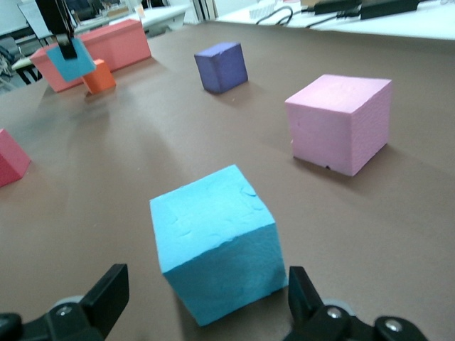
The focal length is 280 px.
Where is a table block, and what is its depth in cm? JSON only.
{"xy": [220, 63], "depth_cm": 44.3}
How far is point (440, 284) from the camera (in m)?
0.154
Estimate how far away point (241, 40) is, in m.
0.733
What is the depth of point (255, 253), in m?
0.149
